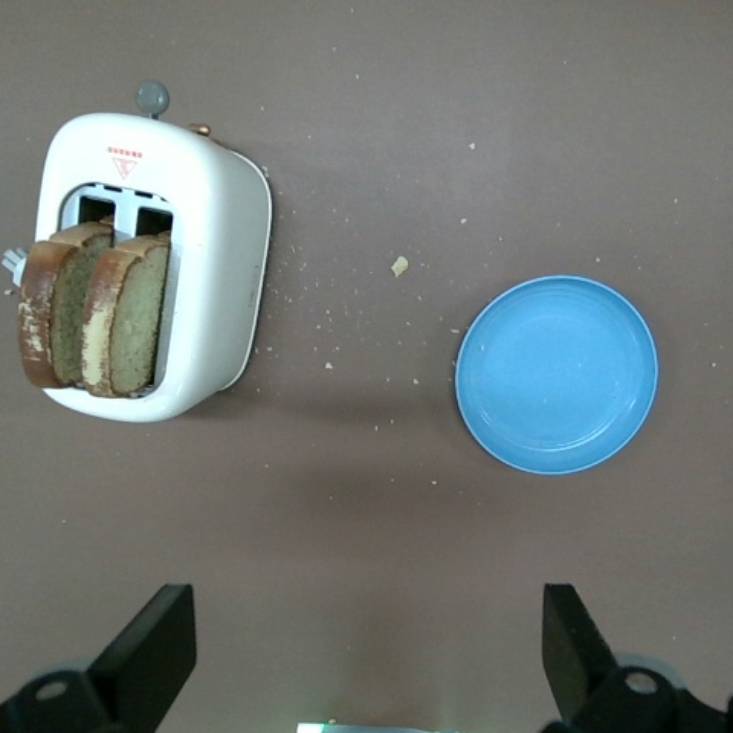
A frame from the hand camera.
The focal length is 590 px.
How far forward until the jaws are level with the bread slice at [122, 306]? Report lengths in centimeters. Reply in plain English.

21.6 centimetres ahead.

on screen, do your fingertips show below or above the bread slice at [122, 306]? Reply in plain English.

The fingertips appear below the bread slice at [122, 306] in the picture.

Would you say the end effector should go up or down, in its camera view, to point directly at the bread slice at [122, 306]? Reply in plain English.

That's a move up.

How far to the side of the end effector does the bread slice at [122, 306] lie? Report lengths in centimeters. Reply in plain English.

Looks like 17.1 centimetres left.

